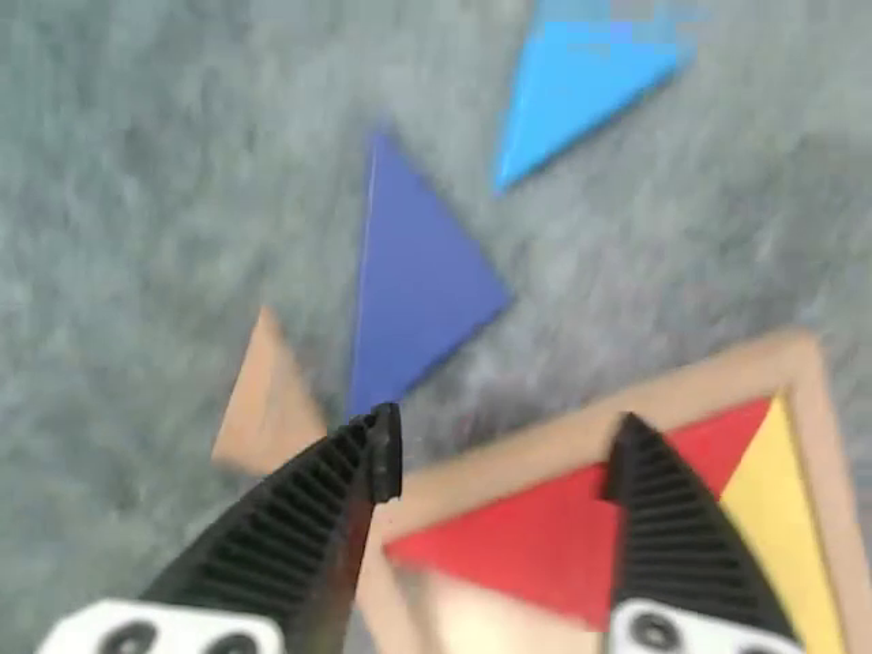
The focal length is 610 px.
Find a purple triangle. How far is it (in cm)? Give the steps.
Location: (431, 289)
Edges: (359, 272), (504, 286)
Apparent span = √((504 - 359)² + (286 - 272)²) = 146 px
True span ≈ 3.2 cm
Distance = focal length × true span / apparent span = 610 × 3.2 / 146 = 13.4 cm
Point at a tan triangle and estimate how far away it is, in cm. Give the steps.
Location: (274, 421)
Edges: (236, 382), (319, 410)
Apparent span = √((319 - 236)² + (410 - 382)²) = 88 px
True span ≈ 2.0 cm
Distance = focal length × true span / apparent span = 610 × 2.0 / 88 = 13.9 cm
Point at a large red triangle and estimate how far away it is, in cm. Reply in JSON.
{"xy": [537, 545], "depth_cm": 14.7}
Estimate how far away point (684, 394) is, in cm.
14.1
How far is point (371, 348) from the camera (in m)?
0.139
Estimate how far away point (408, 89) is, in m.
0.128
